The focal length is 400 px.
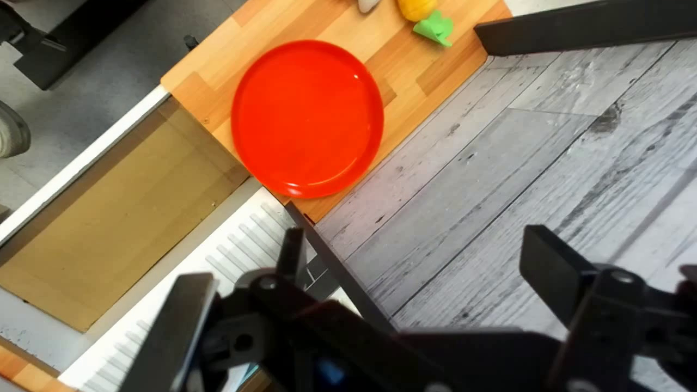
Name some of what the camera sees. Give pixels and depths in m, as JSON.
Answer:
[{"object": "grey wood panel", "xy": [462, 179], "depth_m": 0.379}]

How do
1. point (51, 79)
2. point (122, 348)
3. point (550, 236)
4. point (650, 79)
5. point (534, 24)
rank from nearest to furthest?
point (550, 236) → point (650, 79) → point (534, 24) → point (122, 348) → point (51, 79)

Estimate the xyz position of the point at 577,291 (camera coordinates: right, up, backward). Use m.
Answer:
(0.072, -0.030, -0.125)

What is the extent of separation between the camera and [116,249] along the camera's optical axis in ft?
1.754

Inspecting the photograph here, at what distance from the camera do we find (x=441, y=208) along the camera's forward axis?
1.207 ft

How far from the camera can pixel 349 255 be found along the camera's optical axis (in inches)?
16.05

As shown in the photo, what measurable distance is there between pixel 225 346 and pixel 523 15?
0.469 meters

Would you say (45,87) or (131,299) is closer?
(131,299)

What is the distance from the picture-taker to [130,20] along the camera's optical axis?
874 millimetres

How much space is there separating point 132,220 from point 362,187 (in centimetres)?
31.0

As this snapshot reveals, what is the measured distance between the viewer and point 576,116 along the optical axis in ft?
1.116

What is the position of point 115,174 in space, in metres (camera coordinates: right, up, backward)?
(-0.296, 0.026, -0.510)

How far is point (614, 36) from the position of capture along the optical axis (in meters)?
0.370

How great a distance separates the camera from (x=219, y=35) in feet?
1.410

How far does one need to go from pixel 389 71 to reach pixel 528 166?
22.8 cm

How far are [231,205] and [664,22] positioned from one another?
0.478 m

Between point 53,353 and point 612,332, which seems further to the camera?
point 53,353

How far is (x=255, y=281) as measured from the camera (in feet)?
0.372
